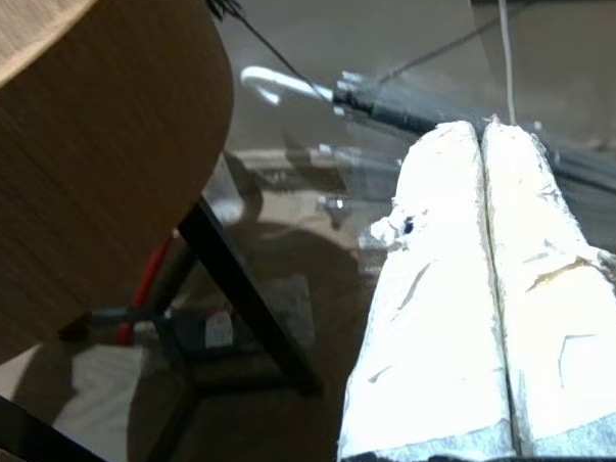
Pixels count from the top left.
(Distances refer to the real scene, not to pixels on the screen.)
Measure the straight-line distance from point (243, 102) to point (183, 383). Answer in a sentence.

The distance of point (243, 102) from point (183, 383) is about 37.3 centimeters.

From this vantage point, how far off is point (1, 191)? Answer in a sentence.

The camera is separated from point (1, 191) by 34.4 centimeters.

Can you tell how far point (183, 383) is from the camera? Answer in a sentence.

Point (183, 383) is at a depth of 88.1 centimeters.

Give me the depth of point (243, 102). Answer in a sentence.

Point (243, 102) sits 90.3 centimeters from the camera.

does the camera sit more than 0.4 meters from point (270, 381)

yes

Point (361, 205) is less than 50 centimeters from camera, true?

no

